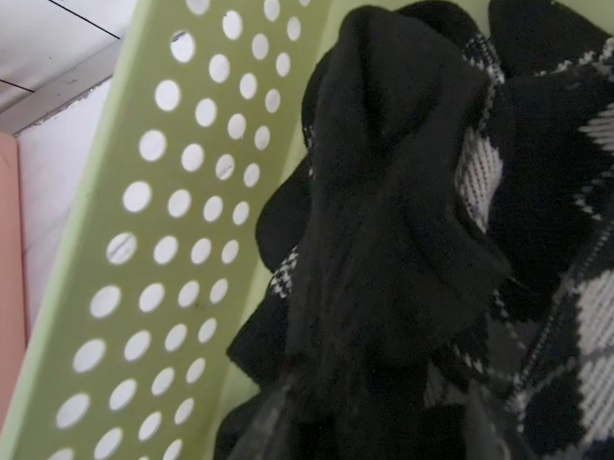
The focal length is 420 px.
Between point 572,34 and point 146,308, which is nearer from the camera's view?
point 572,34

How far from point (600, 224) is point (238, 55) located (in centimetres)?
12.4

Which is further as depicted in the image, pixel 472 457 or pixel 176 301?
pixel 176 301

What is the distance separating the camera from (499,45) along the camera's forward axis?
0.391ft

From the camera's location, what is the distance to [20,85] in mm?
296

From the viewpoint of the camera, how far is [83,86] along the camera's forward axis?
0.925 feet

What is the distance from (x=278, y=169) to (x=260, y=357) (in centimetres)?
7.2

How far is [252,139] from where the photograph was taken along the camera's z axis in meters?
0.163

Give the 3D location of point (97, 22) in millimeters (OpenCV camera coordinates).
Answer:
(-120, -115, 257)

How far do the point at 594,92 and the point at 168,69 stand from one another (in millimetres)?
122

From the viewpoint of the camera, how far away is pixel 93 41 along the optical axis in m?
0.271

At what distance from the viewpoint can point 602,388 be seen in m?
0.083

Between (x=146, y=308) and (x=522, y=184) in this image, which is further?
(x=146, y=308)

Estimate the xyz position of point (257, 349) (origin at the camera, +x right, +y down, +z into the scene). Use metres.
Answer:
(-0.014, 0.035, 0.145)

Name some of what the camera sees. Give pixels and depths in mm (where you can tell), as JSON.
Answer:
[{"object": "green basket", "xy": [190, 126], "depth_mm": 141}, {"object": "black sock", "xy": [382, 190]}]

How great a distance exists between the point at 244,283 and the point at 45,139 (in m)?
0.167

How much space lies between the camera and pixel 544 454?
0.087 metres

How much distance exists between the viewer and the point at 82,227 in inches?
4.90
